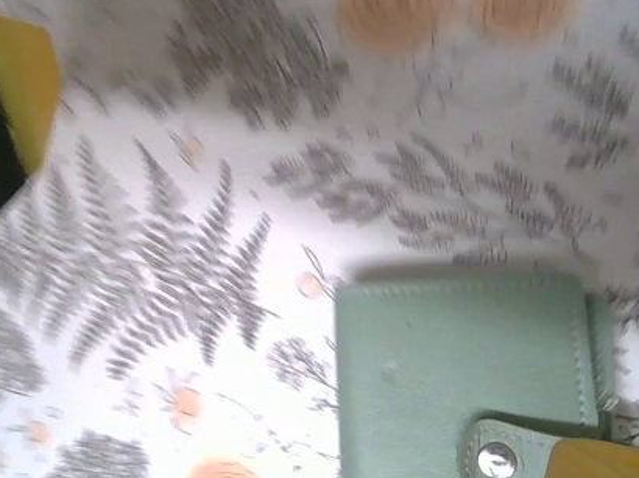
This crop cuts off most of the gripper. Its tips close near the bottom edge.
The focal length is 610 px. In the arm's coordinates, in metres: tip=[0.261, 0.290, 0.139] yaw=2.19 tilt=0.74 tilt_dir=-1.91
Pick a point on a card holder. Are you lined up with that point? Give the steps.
Card holder: pixel (441, 444)
Spot straight below the gripper: (405, 397)
Error right in the picture: about 0.011 m
Error up in the picture: about -0.014 m
Picture right, in the arm's axes = (cos(yaw), sin(yaw)) = (cos(2.19), sin(2.19)) = (-0.580, 0.814)
Picture up, in the arm's axes = (-sin(yaw), cos(yaw)) = (-0.814, -0.580)
Move = error right * picture right + error up * picture up = 0.011 * (-0.580, 0.814) + (-0.014) * (-0.814, -0.580) = (0.005, 0.017) m
New position = tip + move = (0.261, 0.290) + (0.005, 0.017) = (0.266, 0.307) m
Length of the move = sqrt(0.005^2 + 0.017^2) = 0.018 m
Lined up (within 0.02 m)? 0.018 < 0.02, so yes
